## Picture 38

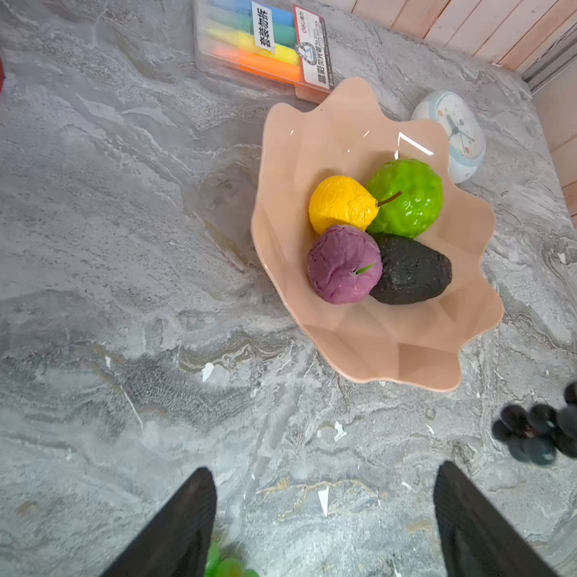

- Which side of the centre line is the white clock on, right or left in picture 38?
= right
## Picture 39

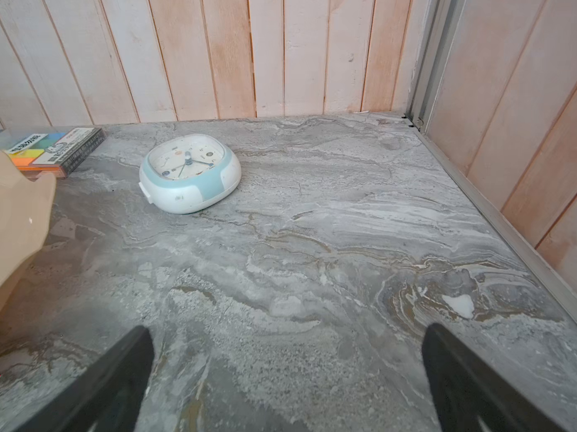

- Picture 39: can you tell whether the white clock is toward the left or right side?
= left
